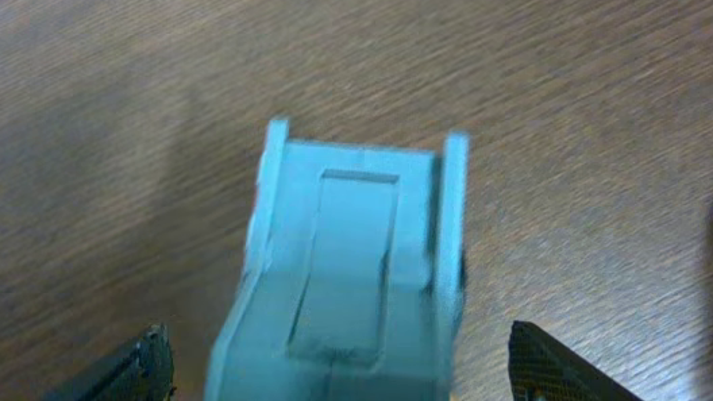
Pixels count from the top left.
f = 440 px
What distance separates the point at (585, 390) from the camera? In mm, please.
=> Approximately 70 millimeters.
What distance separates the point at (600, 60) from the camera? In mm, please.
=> Approximately 174 millimeters.
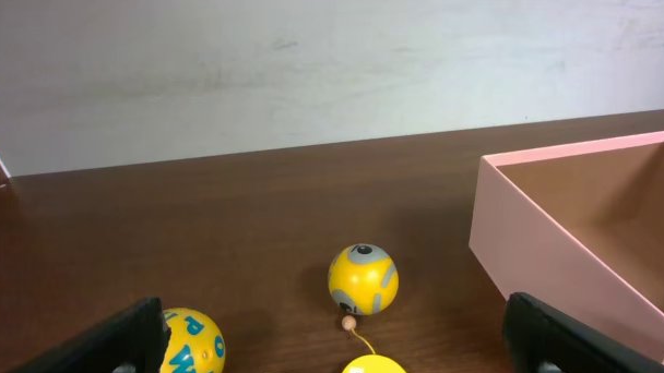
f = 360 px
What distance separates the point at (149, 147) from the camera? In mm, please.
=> Approximately 614 millimeters.
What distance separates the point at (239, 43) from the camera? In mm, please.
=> Approximately 540 millimeters.
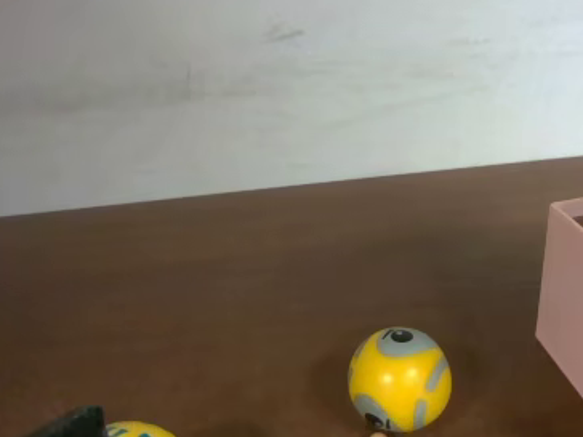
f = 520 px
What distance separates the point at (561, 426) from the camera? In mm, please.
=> Approximately 268 millimeters.
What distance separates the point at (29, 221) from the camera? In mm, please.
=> Approximately 657 millimeters.
